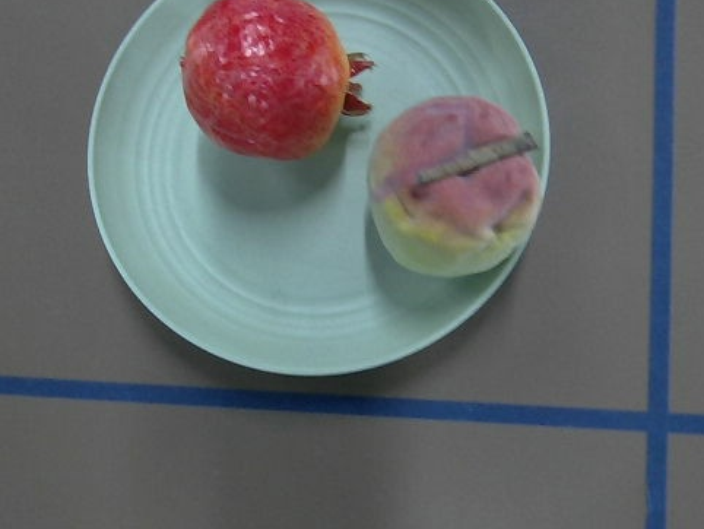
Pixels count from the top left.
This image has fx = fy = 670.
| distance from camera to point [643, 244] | 13.8 in |
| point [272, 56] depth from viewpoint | 11.6 in |
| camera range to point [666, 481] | 13.3 in |
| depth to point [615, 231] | 13.9 in |
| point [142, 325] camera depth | 14.1 in |
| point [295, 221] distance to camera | 14.0 in |
